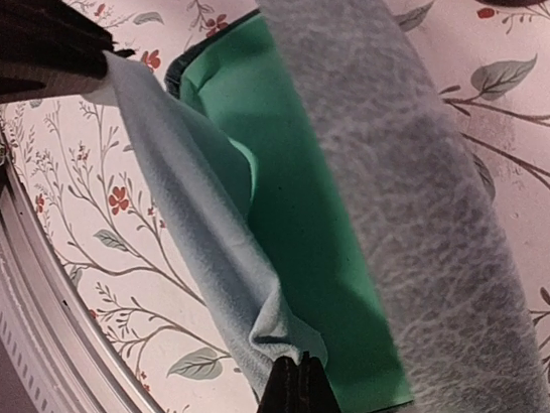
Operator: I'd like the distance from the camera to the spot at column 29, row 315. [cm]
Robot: roughly 20.3 cm
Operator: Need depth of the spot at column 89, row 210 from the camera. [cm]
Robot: roughly 18.1 cm
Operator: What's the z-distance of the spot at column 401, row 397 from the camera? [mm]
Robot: roughly 105 mm
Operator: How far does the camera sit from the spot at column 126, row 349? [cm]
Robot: roughly 16.1 cm
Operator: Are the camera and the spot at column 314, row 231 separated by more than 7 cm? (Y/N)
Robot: Y
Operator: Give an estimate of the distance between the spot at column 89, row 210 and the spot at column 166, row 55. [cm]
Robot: roughly 9.8 cm
